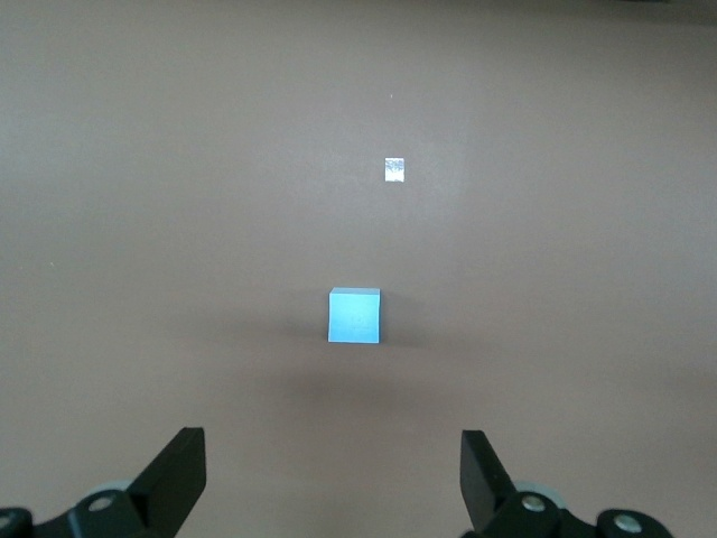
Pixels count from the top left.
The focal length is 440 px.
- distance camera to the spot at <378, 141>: 561 millimeters.
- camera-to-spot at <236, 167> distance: 568 millimeters.
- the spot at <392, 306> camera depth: 580 millimeters.
